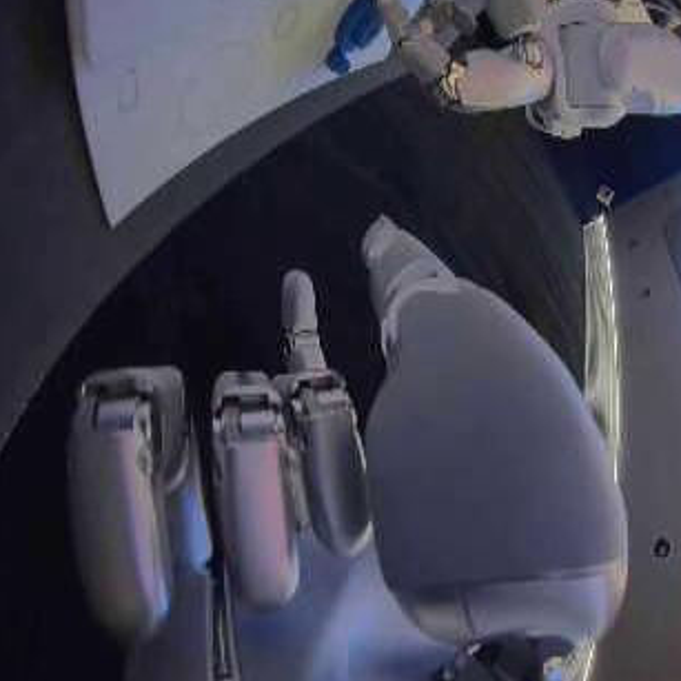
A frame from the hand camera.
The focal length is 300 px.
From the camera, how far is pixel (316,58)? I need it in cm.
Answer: Approximately 23.5 cm.
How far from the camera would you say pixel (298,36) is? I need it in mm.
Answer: Close to 188 mm.
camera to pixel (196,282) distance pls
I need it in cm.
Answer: Roughly 29.5 cm.
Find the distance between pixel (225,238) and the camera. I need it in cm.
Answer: Pixel (225,238) sits about 31.6 cm away.
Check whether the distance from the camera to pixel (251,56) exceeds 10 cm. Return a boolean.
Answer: true
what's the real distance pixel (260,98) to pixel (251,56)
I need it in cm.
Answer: Close to 5.4 cm.
